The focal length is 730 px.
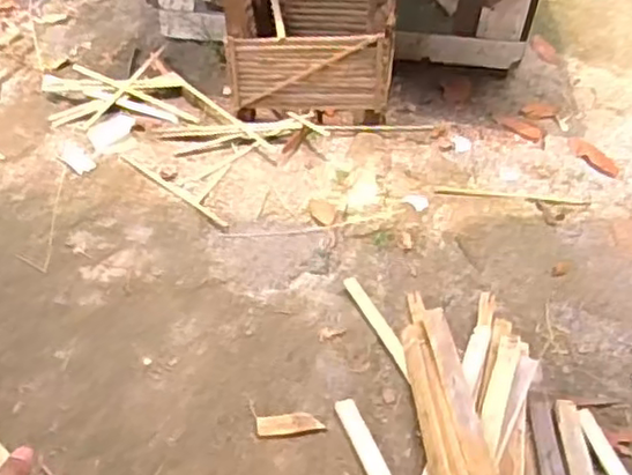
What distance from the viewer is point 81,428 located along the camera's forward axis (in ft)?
3.48

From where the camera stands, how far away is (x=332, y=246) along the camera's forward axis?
141.3 centimetres

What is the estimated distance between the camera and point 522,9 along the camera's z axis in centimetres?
184.8

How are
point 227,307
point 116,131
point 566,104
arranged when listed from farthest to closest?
point 566,104, point 116,131, point 227,307

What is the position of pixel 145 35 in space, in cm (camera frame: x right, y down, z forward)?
(-48.1, -56.5, 206.5)

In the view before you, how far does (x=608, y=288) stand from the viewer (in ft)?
4.49

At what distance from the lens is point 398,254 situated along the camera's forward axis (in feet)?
4.60

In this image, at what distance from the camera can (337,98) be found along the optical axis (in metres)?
1.73

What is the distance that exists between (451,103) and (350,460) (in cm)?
110.9

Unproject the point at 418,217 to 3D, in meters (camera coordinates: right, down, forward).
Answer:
(0.203, -0.037, 1.497)

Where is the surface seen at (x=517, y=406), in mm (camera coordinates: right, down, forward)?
(290, 246, 1080)

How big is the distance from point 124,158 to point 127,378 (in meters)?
0.63

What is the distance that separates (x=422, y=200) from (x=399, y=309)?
0.34m

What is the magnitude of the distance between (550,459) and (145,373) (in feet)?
2.04

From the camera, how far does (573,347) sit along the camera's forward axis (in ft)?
4.12

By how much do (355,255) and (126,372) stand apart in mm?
480

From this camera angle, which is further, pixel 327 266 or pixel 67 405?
pixel 327 266

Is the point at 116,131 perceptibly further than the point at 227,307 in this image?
Yes

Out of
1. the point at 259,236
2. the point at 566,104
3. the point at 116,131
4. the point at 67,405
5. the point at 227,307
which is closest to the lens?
the point at 67,405

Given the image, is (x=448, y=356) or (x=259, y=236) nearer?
(x=448, y=356)

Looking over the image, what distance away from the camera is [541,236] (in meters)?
1.48

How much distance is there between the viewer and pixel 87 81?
182.5cm

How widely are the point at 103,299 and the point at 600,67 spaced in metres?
1.46
